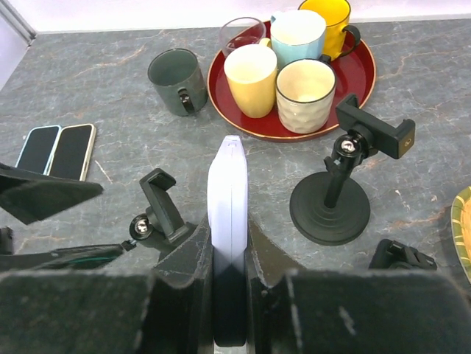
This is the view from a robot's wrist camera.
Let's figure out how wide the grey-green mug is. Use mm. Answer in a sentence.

A grasp on the grey-green mug requires a jaw opening of about 81 millimeters.

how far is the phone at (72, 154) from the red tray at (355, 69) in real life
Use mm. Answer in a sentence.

As the crow flies, the red tray at (355, 69) to the phone at (72, 154) is 555 millimeters.

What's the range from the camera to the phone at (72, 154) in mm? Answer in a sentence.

The phone at (72, 154) lies at roughly 544 millimeters from the camera.

